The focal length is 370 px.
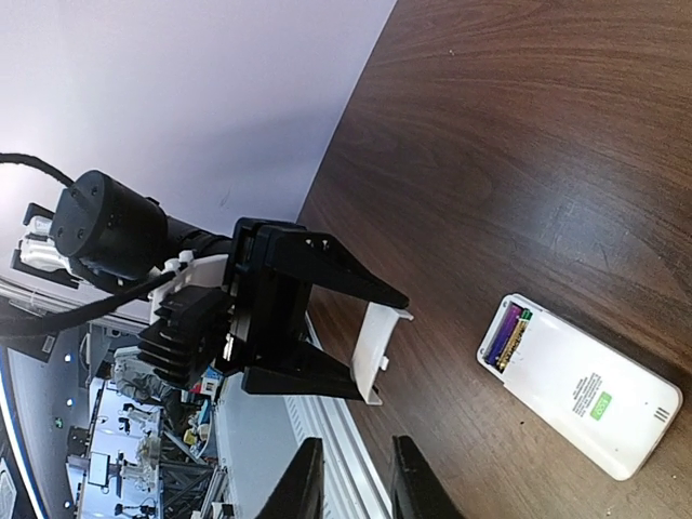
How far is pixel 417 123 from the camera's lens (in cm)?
41.0

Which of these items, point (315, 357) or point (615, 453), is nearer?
point (615, 453)

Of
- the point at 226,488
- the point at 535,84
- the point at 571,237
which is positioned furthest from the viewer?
the point at 226,488

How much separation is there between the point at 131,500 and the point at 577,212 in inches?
152.52

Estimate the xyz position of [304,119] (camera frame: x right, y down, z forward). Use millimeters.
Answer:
(-91, -268, 678)

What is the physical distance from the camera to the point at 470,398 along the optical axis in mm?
249

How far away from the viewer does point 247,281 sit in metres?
0.202

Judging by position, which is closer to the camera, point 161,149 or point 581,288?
point 581,288

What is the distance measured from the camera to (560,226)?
21.8cm

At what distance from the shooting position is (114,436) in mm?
2852

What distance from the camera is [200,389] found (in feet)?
3.168

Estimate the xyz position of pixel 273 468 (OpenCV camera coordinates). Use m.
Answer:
(-0.125, 0.340, 0.514)

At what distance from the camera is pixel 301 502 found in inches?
2.47

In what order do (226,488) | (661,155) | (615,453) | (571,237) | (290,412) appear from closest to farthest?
1. (615,453)
2. (661,155)
3. (571,237)
4. (290,412)
5. (226,488)

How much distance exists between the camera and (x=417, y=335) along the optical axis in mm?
322

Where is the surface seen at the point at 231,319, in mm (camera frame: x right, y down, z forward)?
(-70, 37, 207)

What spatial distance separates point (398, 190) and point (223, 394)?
779 mm

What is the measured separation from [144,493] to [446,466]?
139.24 inches

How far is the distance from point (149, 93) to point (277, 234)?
58.0cm

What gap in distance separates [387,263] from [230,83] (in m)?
0.474

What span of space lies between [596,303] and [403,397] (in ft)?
0.626

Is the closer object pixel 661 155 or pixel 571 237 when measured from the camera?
pixel 661 155

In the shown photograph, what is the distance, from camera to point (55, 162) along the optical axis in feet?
1.796
